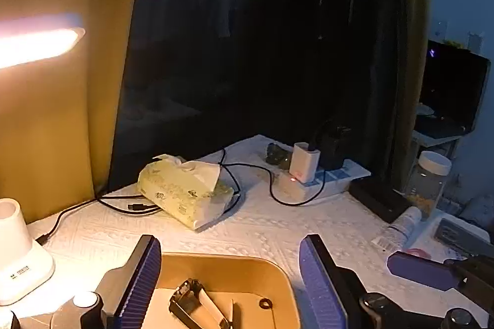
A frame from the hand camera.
In a top-to-bottom list of what's in the photo, would the lit white desk lamp be placed after the tissue pack? Format: JSON Answer: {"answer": "yes"}
For an observer way out past the wristwatch and the power strip, facing the camera, which would be the foreground object, the power strip or the wristwatch? Format: JSON Answer: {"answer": "the power strip"}
Would a robot be mistaken if it reported that the power strip appears left of the lit white desk lamp in the camera image? Format: JSON Answer: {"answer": "yes"}
If the image were rotated by 180 degrees, would the lit white desk lamp lie to the right or left of the power strip? Format: JSON Answer: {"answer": "right"}
When painting this scene from back to front, would the lit white desk lamp be painted before the power strip? Format: JSON Answer: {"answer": "no"}
By the rule that equal-sized things look smaller with distance, which of two equal-sized objects at these positions would seem largest, the lit white desk lamp or the tissue pack? Format: JSON Answer: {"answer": "the lit white desk lamp"}
